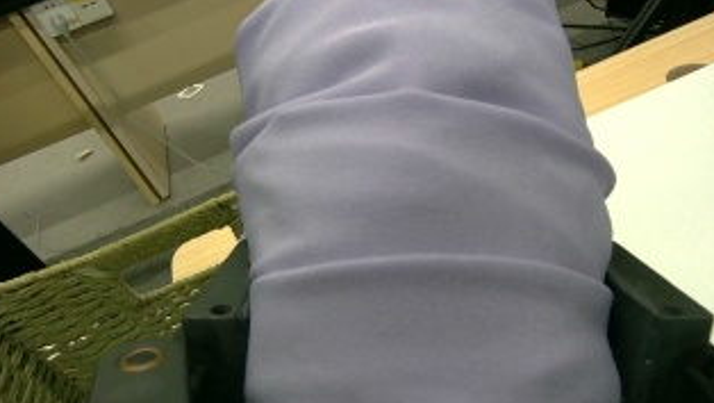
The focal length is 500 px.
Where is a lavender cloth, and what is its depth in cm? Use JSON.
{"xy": [424, 240], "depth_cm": 6.6}
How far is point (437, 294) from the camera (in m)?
0.064
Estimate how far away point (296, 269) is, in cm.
6.7
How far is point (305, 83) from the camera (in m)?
0.079
